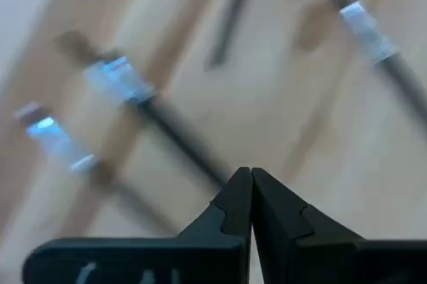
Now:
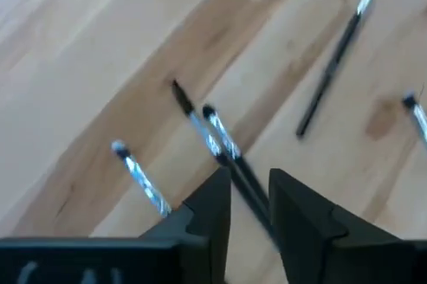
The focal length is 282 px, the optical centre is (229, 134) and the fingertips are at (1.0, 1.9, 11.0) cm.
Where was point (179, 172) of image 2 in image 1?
[97, 123]
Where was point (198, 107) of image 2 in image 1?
[104, 52]
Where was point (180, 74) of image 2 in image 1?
[76, 21]
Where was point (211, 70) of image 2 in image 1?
[109, 9]
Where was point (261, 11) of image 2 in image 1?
out of view
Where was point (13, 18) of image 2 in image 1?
out of view
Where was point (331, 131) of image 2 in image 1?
[253, 51]
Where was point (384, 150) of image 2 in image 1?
[319, 61]
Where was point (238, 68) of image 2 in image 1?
[138, 0]
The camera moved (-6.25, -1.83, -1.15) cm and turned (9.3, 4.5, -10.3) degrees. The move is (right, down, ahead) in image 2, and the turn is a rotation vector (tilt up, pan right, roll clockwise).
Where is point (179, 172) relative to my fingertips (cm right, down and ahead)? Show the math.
Match in image 1: (97, 123)
Lens distortion: small
Without the rotation = (97, 123) rotated by (-9.3, -4.5, 10.3) degrees = (69, 143)
Shift in x = 69 - 179 = -110 px
Pixels from centre = 69 - 229 = -160 px
Depth = (focal length × move right - pixels from centre × move ahead) / shift = (282 × (-6.25) - (-160) × (-1.15)) / (-110) = (-1762.5 - 184) / (-110) = -1946.5 / (-110) = 17.7 cm
Right of the camera = (x - centre x) × depth / focal length = (179 - 229) × 17.7 / 282 = -3.1 cm
Down from the camera = (y - centre y) × depth / focal length = (172 - 134) × 17.7 / 282 = 2.4 cm
Offset = (right, down, depth) - fingertips = (-3.1, 2.4, 17.7) - (1.0, 1.9, 11.0) = (-4.1, 0.5, 6.7) cm
If I closed now, would that point be between the fingertips? no
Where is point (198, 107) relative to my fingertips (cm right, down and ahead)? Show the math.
Match in image 1: (104, 52)
Lens distortion: small
Without the rotation = (104, 52) rotated by (-9.3, -4.5, 10.3) degrees = (95, 75)
Shift in x = 95 - 198 = -103 px
Pixels from centre = 95 - 229 = -134 px
Depth = (focal length × move right - pixels from centre × move ahead) / shift = (282 × (-6.25) - (-134) × (-1.15)) / (-103) = (-1762.5 - 154.1) / (-103) = -1916.6 / (-103) = 18.6 cm
Right of the camera = (x - centre x) × depth / focal length = (198 - 229) × 18.6 / 282 = -2.0 cm
Down from the camera = (y - centre y) × depth / focal length = (107 - 134) × 18.6 / 282 = -1.8 cm
Offset = (right, down, depth) - fingertips = (-2.0, -1.8, 18.6) - (1.0, 1.9, 11.0) = (-3.0, -3.7, 7.6) cm
If I closed now, would that point be between the fingertips? no
